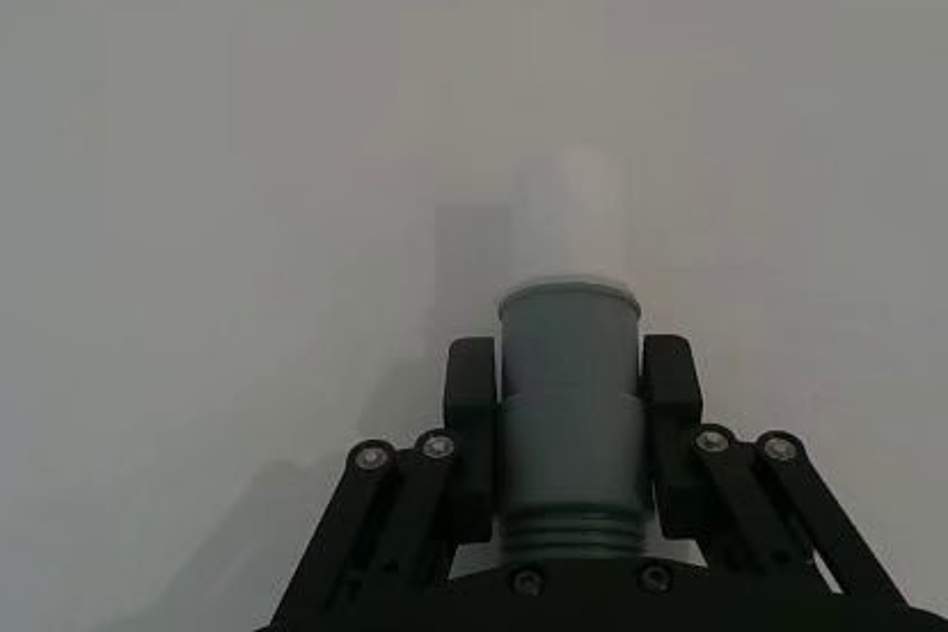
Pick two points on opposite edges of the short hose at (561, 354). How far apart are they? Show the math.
Actual size ≈ 2.4 cm
Opposite edges: (501, 355), (638, 353)
Apparent size = √((638 − 501)² + (355 − 353)²) = 137 px
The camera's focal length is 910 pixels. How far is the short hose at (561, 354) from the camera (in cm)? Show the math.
Depth = focal length × actual size / apparent size = 910 × 2.4 / 137 = 15.9 cm
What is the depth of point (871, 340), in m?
0.191
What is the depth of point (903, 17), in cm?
24.7
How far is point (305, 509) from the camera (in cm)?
16.8
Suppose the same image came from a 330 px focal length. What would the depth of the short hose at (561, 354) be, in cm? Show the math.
Depth = focal length × actual size / apparent size = 330 × 2.4 / 137 = 5.8 cm
